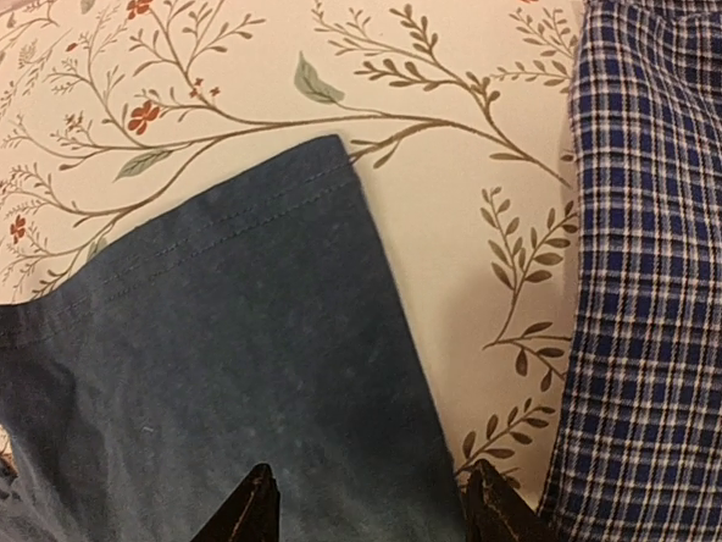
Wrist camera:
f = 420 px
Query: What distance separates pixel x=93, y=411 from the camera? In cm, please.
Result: 12.9 centimetres
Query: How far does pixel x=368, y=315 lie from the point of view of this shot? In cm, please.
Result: 11.8 centimetres
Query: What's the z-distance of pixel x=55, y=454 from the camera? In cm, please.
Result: 12.6 centimetres
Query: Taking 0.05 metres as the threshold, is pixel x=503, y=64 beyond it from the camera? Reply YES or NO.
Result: YES
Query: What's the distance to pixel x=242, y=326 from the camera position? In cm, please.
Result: 12.4 centimetres
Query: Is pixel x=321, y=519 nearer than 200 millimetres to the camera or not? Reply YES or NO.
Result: YES
